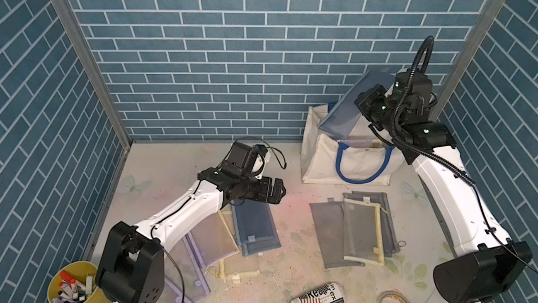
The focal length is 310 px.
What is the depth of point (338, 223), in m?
0.991
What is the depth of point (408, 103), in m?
0.571
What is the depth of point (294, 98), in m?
1.110
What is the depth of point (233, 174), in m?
0.681
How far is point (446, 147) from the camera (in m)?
0.532
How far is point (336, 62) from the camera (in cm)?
100.1
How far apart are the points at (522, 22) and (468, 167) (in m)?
0.420
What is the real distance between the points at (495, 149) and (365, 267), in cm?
49.7
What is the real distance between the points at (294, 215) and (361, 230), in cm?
21.7
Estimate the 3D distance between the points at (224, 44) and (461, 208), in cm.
78.6
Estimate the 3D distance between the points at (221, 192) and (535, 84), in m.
0.796
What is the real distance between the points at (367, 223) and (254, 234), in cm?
37.1
